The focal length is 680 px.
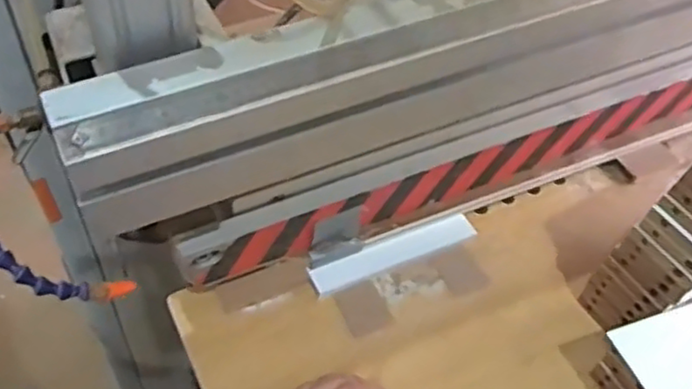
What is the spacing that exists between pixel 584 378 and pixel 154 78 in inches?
16.98

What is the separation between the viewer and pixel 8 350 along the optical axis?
159.1 cm

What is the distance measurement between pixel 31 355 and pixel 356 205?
4.352 feet

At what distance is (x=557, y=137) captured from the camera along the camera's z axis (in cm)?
67.8

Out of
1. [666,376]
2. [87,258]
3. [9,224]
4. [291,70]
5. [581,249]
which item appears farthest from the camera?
[9,224]

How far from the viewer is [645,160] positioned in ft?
2.426

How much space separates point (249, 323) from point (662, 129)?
1.534 feet

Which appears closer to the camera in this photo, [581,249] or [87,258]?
[581,249]

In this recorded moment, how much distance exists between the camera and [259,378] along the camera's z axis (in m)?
0.566

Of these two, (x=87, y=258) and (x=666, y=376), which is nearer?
(x=666, y=376)

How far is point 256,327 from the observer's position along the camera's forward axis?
1.938 feet

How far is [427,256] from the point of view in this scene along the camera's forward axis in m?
0.650

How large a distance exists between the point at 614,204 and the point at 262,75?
43.4 centimetres

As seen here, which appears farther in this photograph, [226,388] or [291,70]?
[226,388]

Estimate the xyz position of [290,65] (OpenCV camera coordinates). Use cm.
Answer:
(-3.8, -8.4, 45.1)

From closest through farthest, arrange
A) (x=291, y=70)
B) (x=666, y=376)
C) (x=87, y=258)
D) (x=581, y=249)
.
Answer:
(x=291, y=70)
(x=666, y=376)
(x=581, y=249)
(x=87, y=258)

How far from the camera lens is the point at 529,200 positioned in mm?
708

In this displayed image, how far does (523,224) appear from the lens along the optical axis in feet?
2.266

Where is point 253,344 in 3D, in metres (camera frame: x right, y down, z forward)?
(-0.081, 0.132, 0.581)

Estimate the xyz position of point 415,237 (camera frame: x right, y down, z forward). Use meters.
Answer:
(0.063, 0.041, 0.649)

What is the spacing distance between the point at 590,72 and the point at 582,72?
1.0 centimetres

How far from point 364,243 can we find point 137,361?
0.832 meters

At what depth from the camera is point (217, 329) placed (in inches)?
22.97
